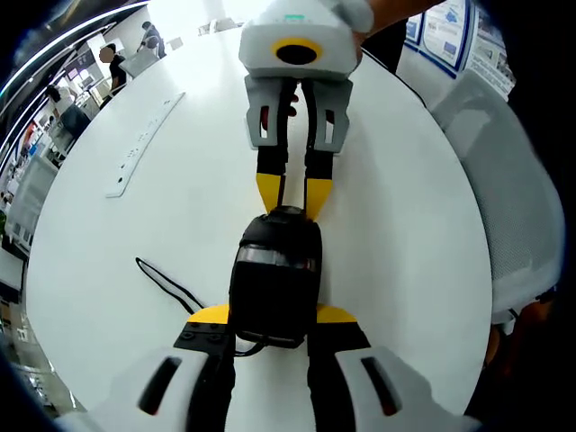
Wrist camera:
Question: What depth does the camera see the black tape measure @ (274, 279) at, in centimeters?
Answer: It's about 8.1 cm away.

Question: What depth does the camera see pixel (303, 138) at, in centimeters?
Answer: Pixel (303, 138) sits about 23.1 cm away.

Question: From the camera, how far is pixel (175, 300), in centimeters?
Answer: Pixel (175, 300) sits about 15.2 cm away.

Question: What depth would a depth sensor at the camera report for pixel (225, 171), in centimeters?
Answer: 21.3 cm or so.

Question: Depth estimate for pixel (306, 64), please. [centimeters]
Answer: It's roughly 9.0 cm from the lens.

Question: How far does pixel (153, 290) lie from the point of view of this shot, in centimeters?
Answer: That's 15.6 cm.

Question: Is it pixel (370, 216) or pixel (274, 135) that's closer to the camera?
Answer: Pixel (274, 135) is nearer.

